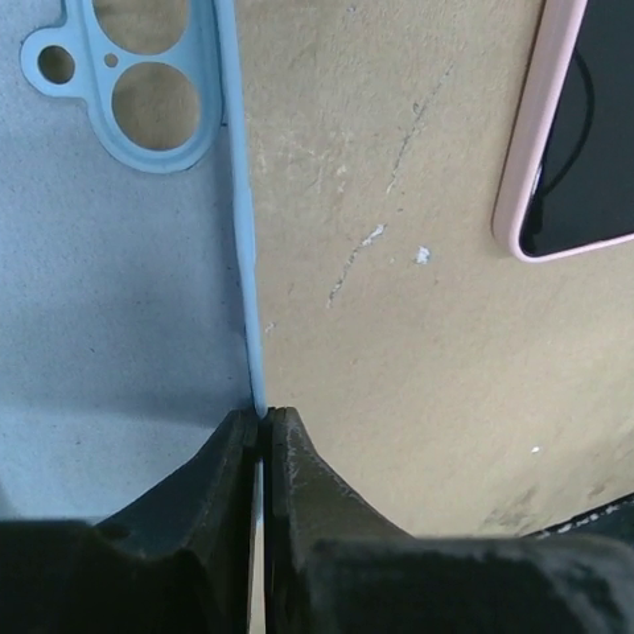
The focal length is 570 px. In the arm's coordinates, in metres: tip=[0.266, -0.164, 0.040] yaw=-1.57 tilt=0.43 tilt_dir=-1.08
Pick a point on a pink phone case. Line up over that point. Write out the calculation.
Pink phone case: at (544, 75)
Where the gripper would land: (236, 359)
Offset right in the picture: about 0.086 m
Offset up in the picture: about 0.074 m
Picture right, in the arm's axes = (cos(yaw), sin(yaw)) = (cos(-1.57), sin(-1.57)) = (0.001, -1.000)
Picture up, in the arm's axes = (-sin(yaw), cos(yaw)) = (1.000, 0.001)
Move = offset right * picture right + offset up * picture up = 0.086 * (0.001, -1.000) + 0.074 * (1.000, 0.001) = (0.074, -0.086) m
Target = tip + move = (0.266, -0.164) + (0.074, -0.086) = (0.340, -0.250) m
Length of the move = sqrt(0.074^2 + (-0.086)^2) = 0.113 m
Lined up before the move (within 0.02 m)? 0.113 >= 0.02, so no
